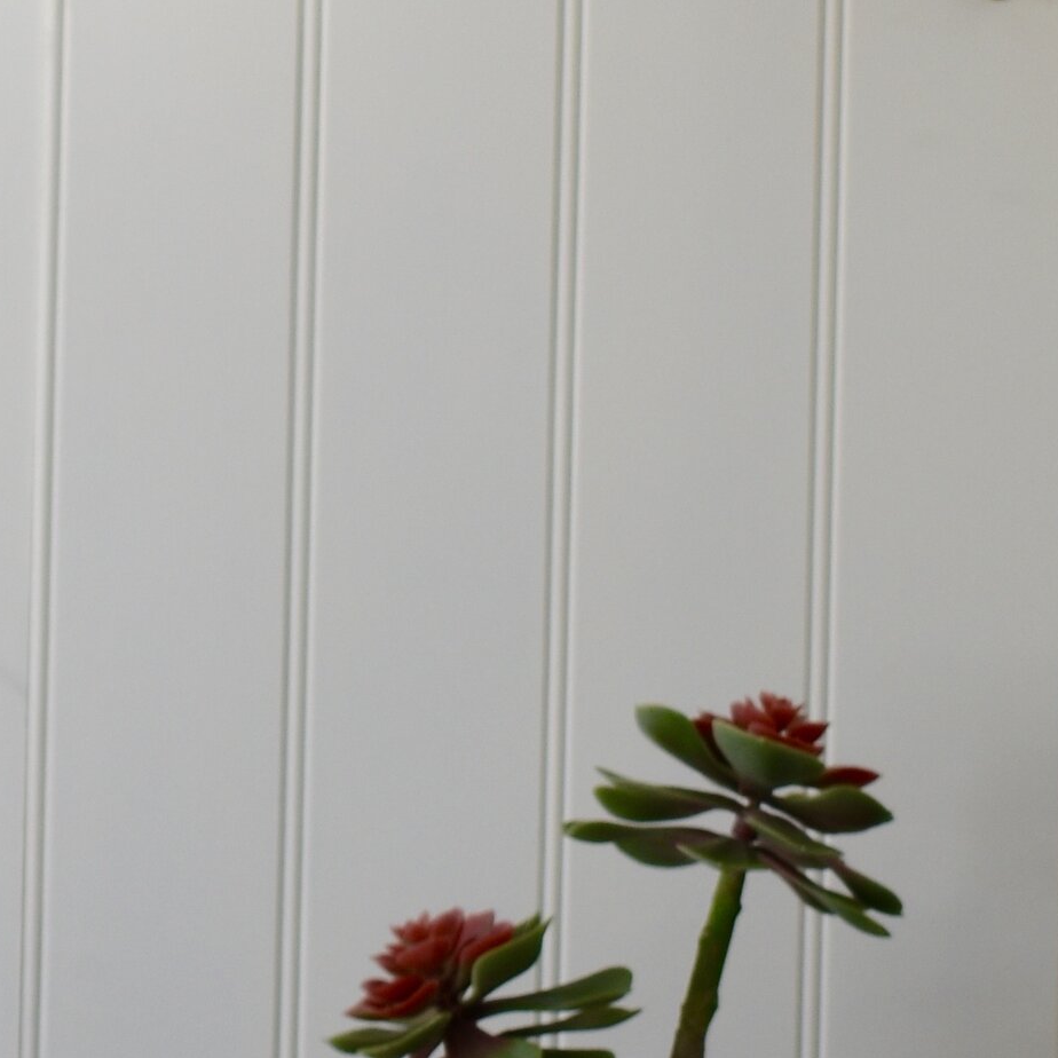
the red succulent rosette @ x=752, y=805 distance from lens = 1.70 metres
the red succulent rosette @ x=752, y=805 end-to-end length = 0.10 metres
